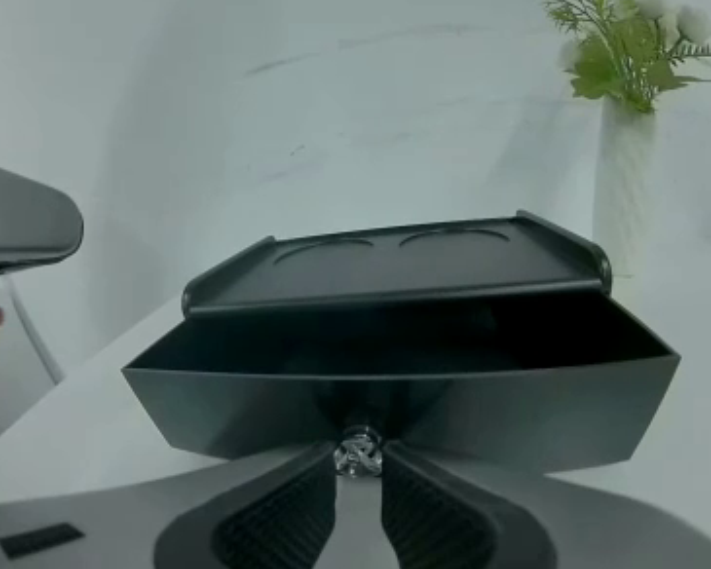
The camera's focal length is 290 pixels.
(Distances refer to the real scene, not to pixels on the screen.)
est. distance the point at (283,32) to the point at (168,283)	18.4 in.
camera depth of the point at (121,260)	20.0 in.
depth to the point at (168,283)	20.2 in.
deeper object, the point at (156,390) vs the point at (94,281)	The point at (94,281).
